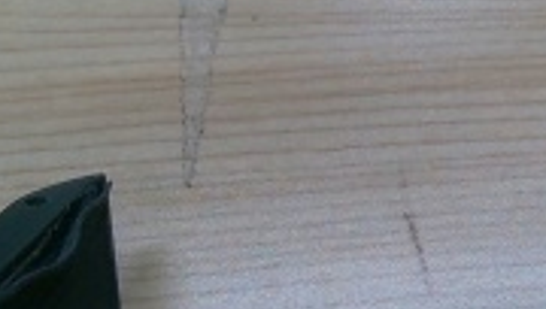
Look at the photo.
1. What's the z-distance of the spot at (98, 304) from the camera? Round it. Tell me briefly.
8 cm from the camera.
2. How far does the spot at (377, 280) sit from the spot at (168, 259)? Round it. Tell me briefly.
roughly 3 cm
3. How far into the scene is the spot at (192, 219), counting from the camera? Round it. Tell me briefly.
Depth: 11 cm.
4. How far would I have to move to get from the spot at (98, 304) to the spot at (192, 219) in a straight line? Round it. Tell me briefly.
Straight line: 3 cm.
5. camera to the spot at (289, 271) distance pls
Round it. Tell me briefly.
Maybe 10 cm.
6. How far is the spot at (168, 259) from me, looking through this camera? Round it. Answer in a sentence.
That's 11 cm.
